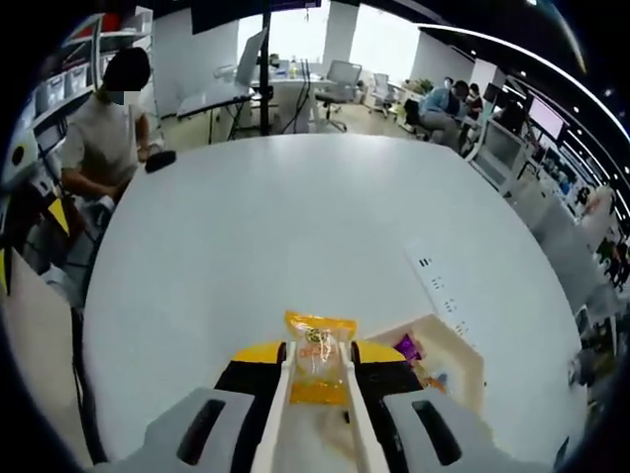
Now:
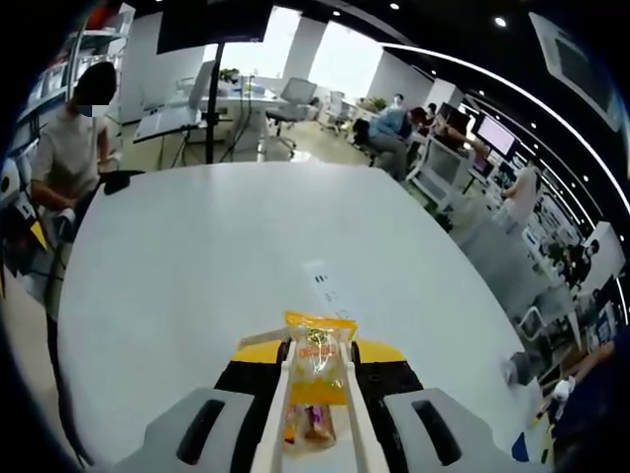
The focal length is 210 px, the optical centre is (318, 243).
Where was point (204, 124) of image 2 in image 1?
[258, 96]
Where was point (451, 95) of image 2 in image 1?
[493, 76]
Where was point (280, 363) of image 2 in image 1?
on the gripper
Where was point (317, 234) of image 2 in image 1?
[411, 211]
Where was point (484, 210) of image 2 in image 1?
[540, 198]
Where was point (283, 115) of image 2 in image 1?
[332, 97]
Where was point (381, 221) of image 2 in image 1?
[467, 201]
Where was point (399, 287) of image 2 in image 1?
[496, 273]
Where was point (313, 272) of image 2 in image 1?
[417, 254]
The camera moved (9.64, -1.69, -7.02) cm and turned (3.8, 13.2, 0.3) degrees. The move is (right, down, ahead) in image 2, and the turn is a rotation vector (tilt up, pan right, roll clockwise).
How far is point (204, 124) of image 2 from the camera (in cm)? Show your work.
Same point in image 1: (258, 96)
Lens distortion: too large to triangulate
Depth by eye: about 63.1 cm
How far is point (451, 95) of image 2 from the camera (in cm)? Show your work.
Same point in image 1: (493, 76)
Lens distortion: too large to triangulate
Depth by eye: about 380.3 cm
